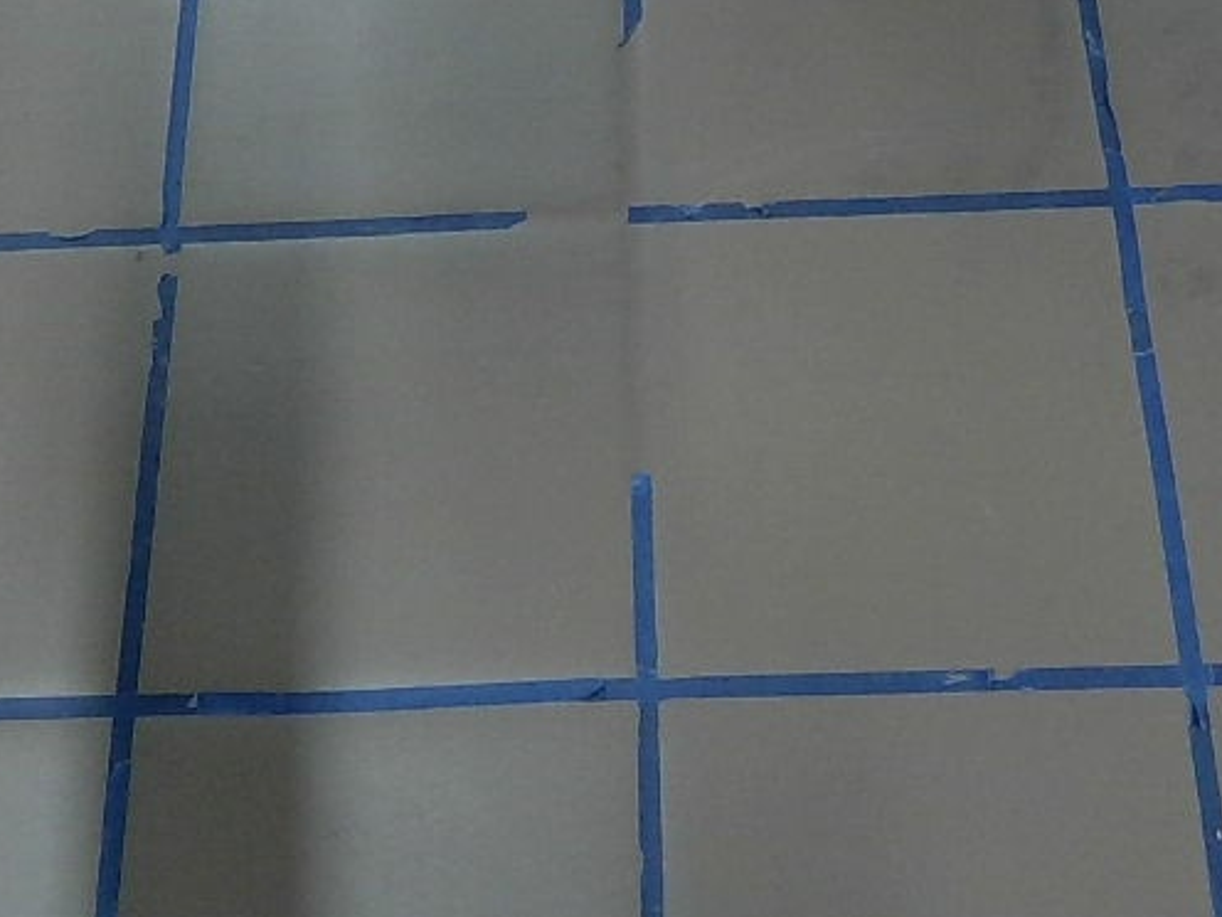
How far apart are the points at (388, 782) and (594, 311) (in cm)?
24.5
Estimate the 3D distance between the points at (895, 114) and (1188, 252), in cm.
16.2
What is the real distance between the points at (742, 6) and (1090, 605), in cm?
36.1
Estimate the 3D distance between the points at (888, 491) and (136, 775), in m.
0.370
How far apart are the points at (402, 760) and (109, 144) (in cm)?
36.2
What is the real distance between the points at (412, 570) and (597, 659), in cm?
9.6
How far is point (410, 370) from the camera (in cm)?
85.8
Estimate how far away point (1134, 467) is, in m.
0.816
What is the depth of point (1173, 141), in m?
0.882
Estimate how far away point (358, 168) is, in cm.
90.4
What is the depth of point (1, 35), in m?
0.952
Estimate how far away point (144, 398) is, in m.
0.861
